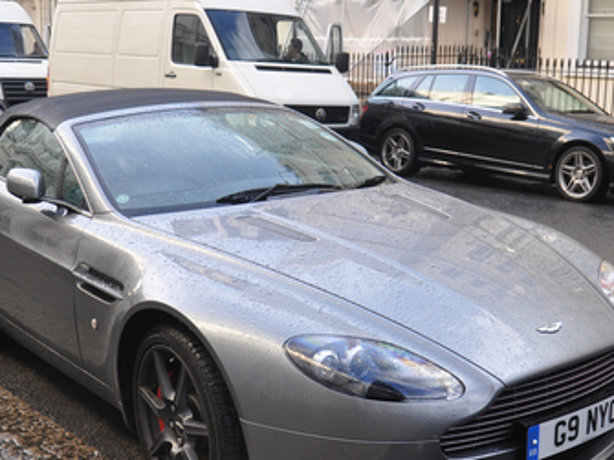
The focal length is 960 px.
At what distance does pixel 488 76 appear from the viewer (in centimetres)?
1282

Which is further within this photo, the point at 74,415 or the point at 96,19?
the point at 96,19

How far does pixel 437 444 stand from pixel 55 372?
2.89 meters

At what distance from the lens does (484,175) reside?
1304cm

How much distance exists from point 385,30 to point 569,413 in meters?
22.4

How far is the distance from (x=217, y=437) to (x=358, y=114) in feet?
36.4

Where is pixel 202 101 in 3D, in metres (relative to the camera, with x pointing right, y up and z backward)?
(-0.54, 0.66, -5.02)

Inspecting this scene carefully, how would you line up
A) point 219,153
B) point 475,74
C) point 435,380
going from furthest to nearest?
point 475,74 > point 219,153 > point 435,380

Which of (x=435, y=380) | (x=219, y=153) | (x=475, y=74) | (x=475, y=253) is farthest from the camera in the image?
(x=475, y=74)

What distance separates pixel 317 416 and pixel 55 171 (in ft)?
7.03

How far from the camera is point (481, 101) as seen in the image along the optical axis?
1273 cm

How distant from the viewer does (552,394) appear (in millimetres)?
3167

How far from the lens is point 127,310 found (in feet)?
12.0

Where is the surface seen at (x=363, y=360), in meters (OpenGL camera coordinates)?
(0.18, -0.41, -2.99)

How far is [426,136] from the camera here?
43.8ft

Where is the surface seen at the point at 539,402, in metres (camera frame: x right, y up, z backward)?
(0.76, -0.57, -3.13)

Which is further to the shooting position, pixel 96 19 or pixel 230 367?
pixel 96 19

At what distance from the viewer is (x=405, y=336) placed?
10.1 feet

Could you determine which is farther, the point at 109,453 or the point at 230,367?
the point at 109,453

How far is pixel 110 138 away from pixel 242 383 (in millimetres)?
1818

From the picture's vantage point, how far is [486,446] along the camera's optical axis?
119 inches

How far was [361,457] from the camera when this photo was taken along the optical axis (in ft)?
9.63

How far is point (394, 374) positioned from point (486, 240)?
1232mm
